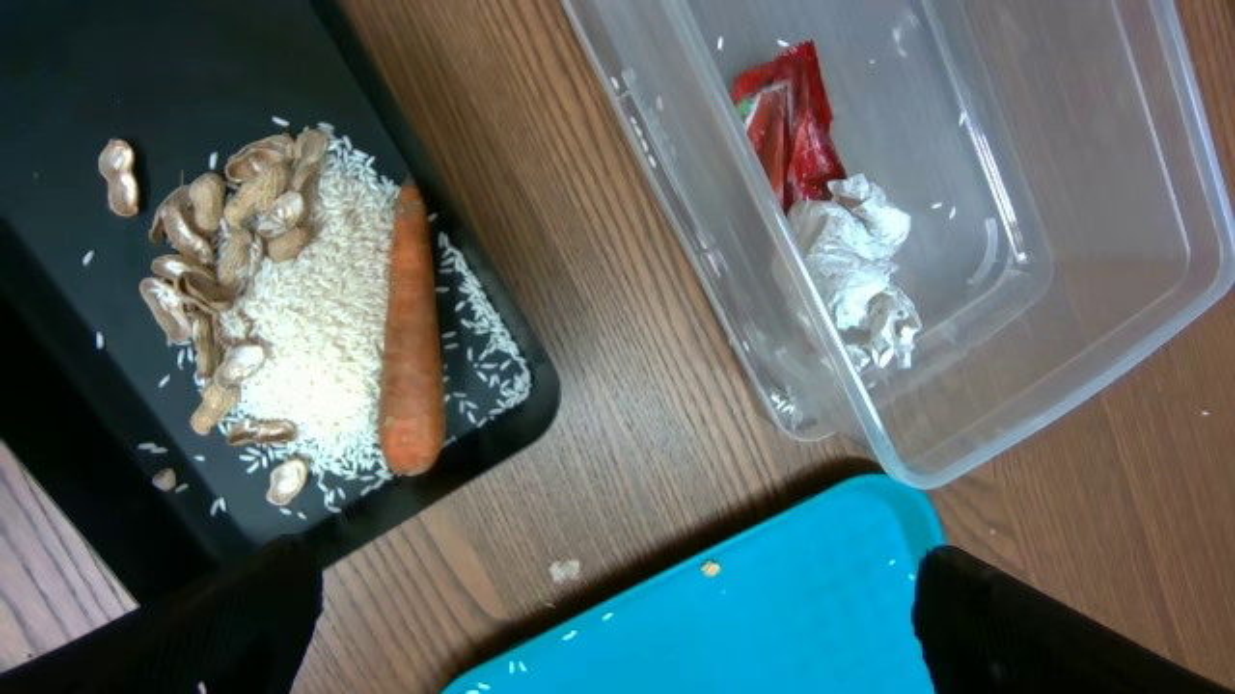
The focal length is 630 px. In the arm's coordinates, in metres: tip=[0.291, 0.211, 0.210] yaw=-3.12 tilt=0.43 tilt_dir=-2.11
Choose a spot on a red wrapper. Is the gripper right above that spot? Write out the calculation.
Red wrapper: at (778, 87)
Going straight down, the gripper lands at: (513, 378)
Error right in the picture ≈ 0.120 m
Error up in the picture ≈ 0.137 m
Picture right, in the arm's axes = (cos(yaw), sin(yaw)) = (cos(-3.12), sin(-3.12)) = (-1.000, -0.022)
Picture up, in the arm's axes = (-sin(yaw), cos(yaw)) = (0.022, -1.000)
Move = error right × picture right + error up × picture up = 0.120 × (-1.000, -0.022) + 0.137 × (0.022, -1.000) = (-0.117, -0.140) m
Goal = tip + move = (0.291, 0.211) + (-0.117, -0.140) = (0.174, 0.071) m
Length of the move = √((-0.117)² + (-0.140)²) = 0.182 m
Lined up (within 0.02 m)? 0.182 ≥ 0.02, so no
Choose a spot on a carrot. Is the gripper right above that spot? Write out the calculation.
Carrot: at (413, 411)
Going straight down, the gripper lands at: (513, 378)
Error right in the picture ≈ -0.044 m
Error up in the picture ≈ -0.009 m
Picture right, in the arm's axes = (cos(yaw), sin(yaw)) = (cos(-3.12), sin(-3.12)) = (-1.000, -0.022)
Picture up, in the arm's axes = (-sin(yaw), cos(yaw)) = (0.022, -1.000)
Move = error right × picture right + error up × picture up = -0.044 × (-1.000, -0.022) + (-0.009) × (0.022, -1.000) = (0.044, 0.010) m
Goal = tip + move = (0.291, 0.211) + (0.044, 0.010) = (0.335, 0.221) m
Length of the move = √(0.044² + 0.010²) = 0.045 m
Lined up (within 0.02 m)? 0.045 ≥ 0.02, so no
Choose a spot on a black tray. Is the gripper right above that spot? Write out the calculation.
Black tray: at (168, 76)
Going straight down, the gripper lands at: (513, 378)
Error right in the picture ≈ -0.139 m
Error up in the picture ≈ 0.129 m
Picture right, in the arm's axes = (cos(yaw), sin(yaw)) = (cos(-3.12), sin(-3.12)) = (-1.000, -0.022)
Picture up, in the arm's axes = (-sin(yaw), cos(yaw)) = (0.022, -1.000)
Move = error right × picture right + error up × picture up = -0.139 × (-1.000, -0.022) + 0.129 × (0.022, -1.000) = (0.142, -0.126) m
Goal = tip + move = (0.291, 0.211) + (0.142, -0.126) = (0.433, 0.085) m
Length of the move = √(0.142² + (-0.126)²) = 0.190 m
Lined up (within 0.02 m)? 0.190 ≥ 0.02, so no
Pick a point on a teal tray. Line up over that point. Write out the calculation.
Teal tray: at (786, 625)
Going straight down, the gripper lands at: (513, 378)
Error right in the picture ≈ 0.151 m
Error up in the picture ≈ -0.145 m
Picture right, in the arm's axes = (cos(yaw), sin(yaw)) = (cos(-3.12), sin(-3.12)) = (-1.000, -0.022)
Picture up, in the arm's axes = (-sin(yaw), cos(yaw)) = (0.022, -1.000)
Move = error right × picture right + error up × picture up = 0.151 × (-1.000, -0.022) + (-0.145) × (0.022, -1.000) = (-0.154, 0.142) m
Goal = tip + move = (0.291, 0.211) + (-0.154, 0.142) = (0.137, 0.353) m
Length of the move = √((-0.154)² + 0.142²) = 0.209 m
Lined up before moving (within 0.02 m)? 0.209 ≥ 0.02, so no
